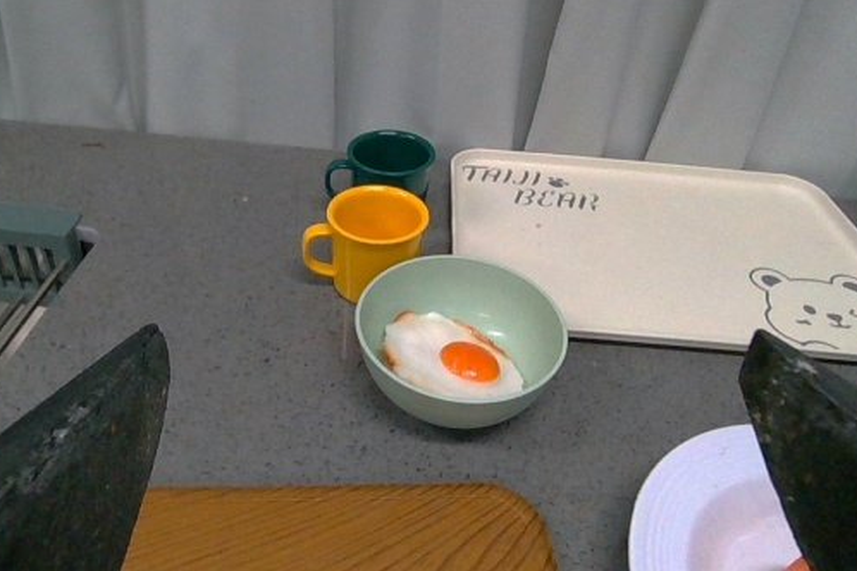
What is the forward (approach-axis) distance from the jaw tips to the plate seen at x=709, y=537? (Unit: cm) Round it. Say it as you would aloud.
fifteen centimetres
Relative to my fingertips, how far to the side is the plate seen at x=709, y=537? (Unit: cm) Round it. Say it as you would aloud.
right by sixteen centimetres
